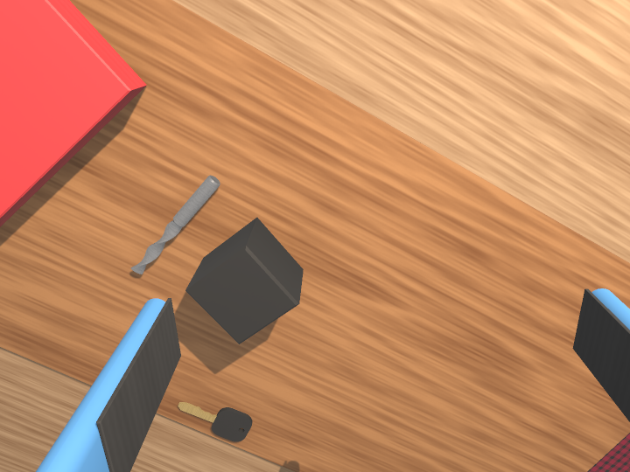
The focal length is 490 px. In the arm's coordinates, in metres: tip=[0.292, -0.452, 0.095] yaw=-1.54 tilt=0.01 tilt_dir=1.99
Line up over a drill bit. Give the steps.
Drill bit: at (179, 221)
Going straight down, the gripper lands at: (351, 158)
Gap right in the image ≈ -0.094 m
Gap up in the image ≈ -0.031 m
Image right, in the arm's axes = (cos(yaw), sin(yaw)) = (cos(-1.54), sin(-1.54)) = (0.031, -1.000)
Image up, in the arm's axes = (-sin(yaw), cos(yaw)) = (1.000, 0.031)
Move = gap right · image right + gap up · image up = -0.094 · (0.031, -1.000) + (-0.031) · (1.000, 0.031) = (-0.034, 0.093) m
Goal = tip + move = (0.292, -0.452) + (-0.034, 0.093) = (0.258, -0.359) m
Length of the move = √((-0.034)² + 0.093²) = 0.099 m
Lined up to begin with (within 0.02 m)? 0.099 ≥ 0.02, so no
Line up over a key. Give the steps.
Key: at (223, 421)
Going straight down, the gripper lands at: (351, 158)
Gap right in the image ≈ -0.087 m
Gap up in the image ≈ -0.177 m
Image right, in the arm's axes = (cos(yaw), sin(yaw)) = (cos(-1.54), sin(-1.54)) = (0.031, -1.000)
Image up, in the arm's axes = (-sin(yaw), cos(yaw)) = (1.000, 0.031)
Move = gap right · image right + gap up · image up = -0.087 · (0.031, -1.000) + (-0.177) · (1.000, 0.031) = (-0.180, 0.082) m
Goal = tip + move = (0.292, -0.452) + (-0.180, 0.082) = (0.112, -0.370) m
Length of the move = √((-0.180)² + 0.082²) = 0.198 m
Lined up to begin with (within 0.02 m)? 0.198 ≥ 0.02, so no
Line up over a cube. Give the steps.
Cube: at (248, 281)
Going straight down, the gripper lands at: (351, 158)
Gap right in the image ≈ -0.053 m
Gap up in the image ≈ -0.050 m
Image right, in the arm's axes = (cos(yaw), sin(yaw)) = (cos(-1.54), sin(-1.54)) = (0.031, -1.000)
Image up, in the arm's axes = (-sin(yaw), cos(yaw)) = (1.000, 0.031)
Move = gap right · image right + gap up · image up = -0.053 · (0.031, -1.000) + (-0.050) · (1.000, 0.031) = (-0.052, 0.051) m
Goal = tip + move = (0.292, -0.452) + (-0.052, 0.051) = (0.240, -0.401) m
Length of the move = √((-0.052)² + 0.051²) = 0.073 m
Lined up to begin with (within 0.02 m)? 0.073 ≥ 0.02, so no
